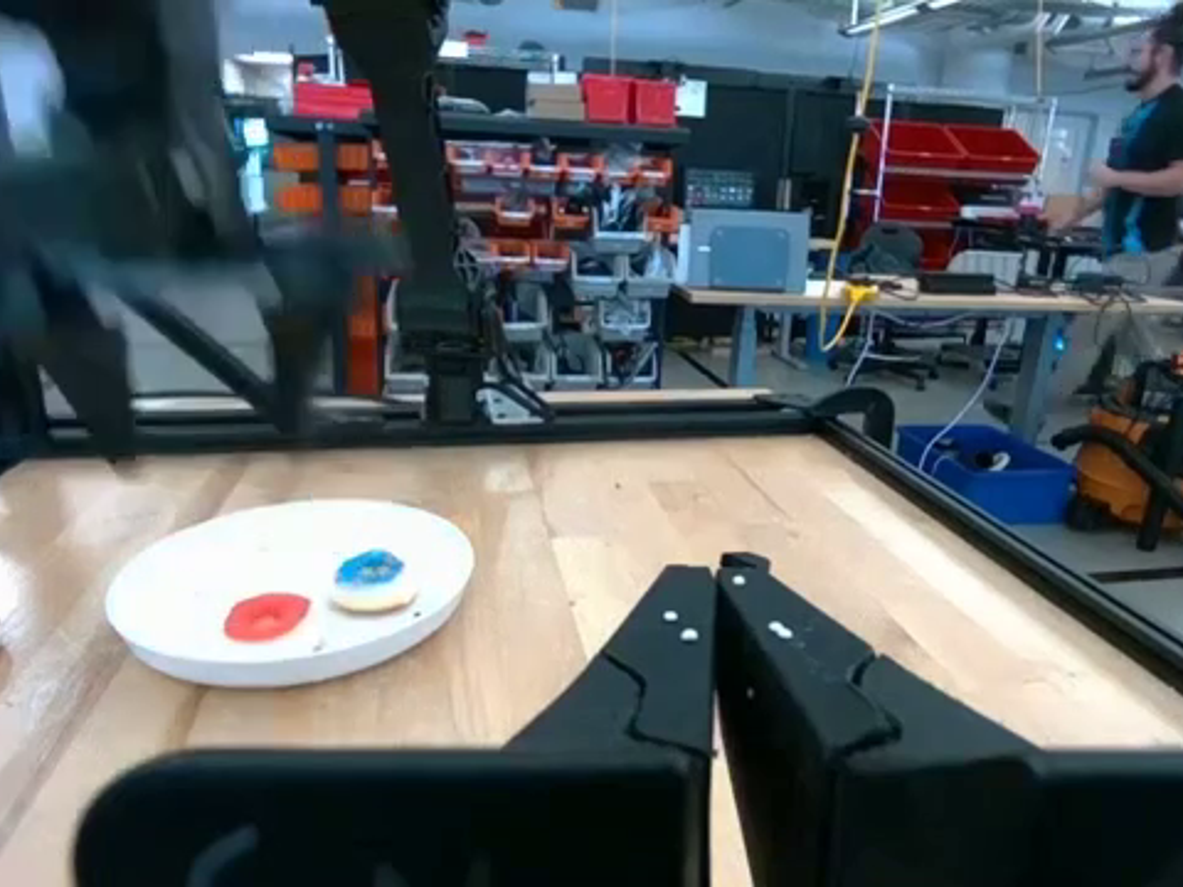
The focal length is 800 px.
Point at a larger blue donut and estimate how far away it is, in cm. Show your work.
Position in the image: (373, 567)
Edge pixels: (338, 567), (402, 567)
Size in pixels = 402 - 338 = 64 px
Physical size ≈ 3.7 cm
Depth = focal length · physical size / size in pixels = 800 · 3.7 / 64 = 46.2 cm
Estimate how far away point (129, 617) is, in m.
0.405
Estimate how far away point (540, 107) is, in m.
2.412
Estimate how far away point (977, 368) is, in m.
3.842
